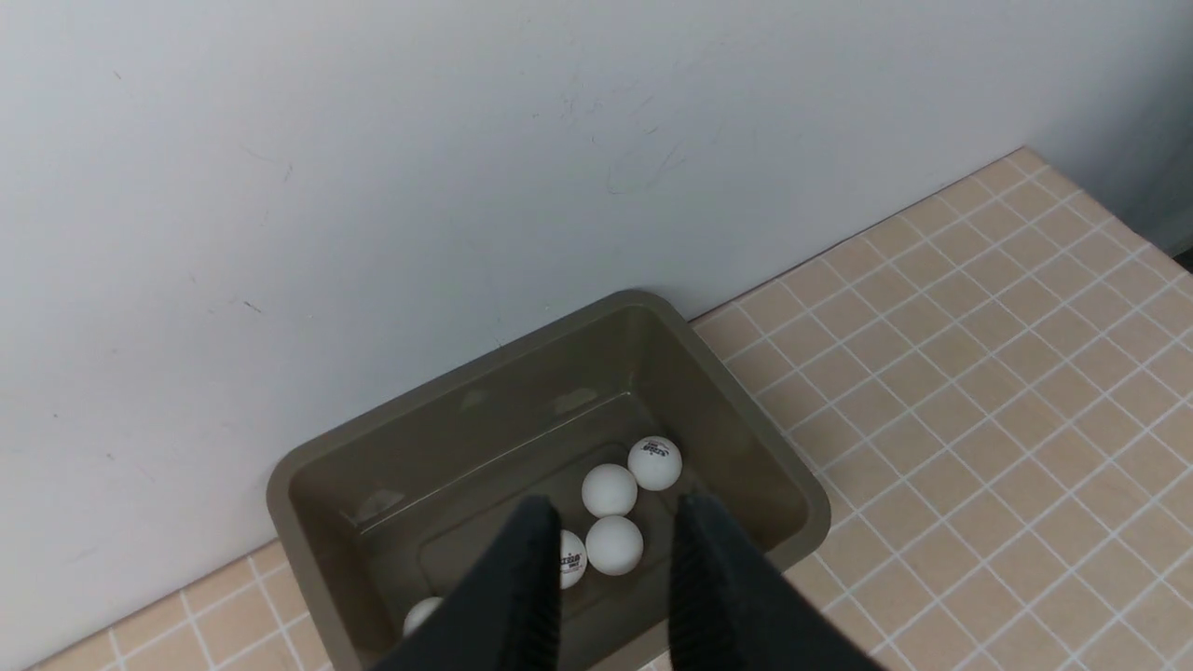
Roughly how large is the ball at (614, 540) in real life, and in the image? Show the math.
Actual size ≈ 3.9 cm
Edges: (614, 516), (614, 575)
Apparent size = 575 − 516 = 59 px
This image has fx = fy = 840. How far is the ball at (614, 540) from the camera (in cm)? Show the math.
Distance = focal length × actual size ÷ apparent size = 840 × 3.9 ÷ 59 = 55.5 cm
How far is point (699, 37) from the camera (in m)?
0.47
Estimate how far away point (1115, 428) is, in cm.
66.7
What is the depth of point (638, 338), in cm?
63.2
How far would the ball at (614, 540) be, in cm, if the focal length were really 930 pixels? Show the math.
Distance = focal length × actual size ÷ apparent size = 930 × 3.9 ÷ 59 = 61.5 cm
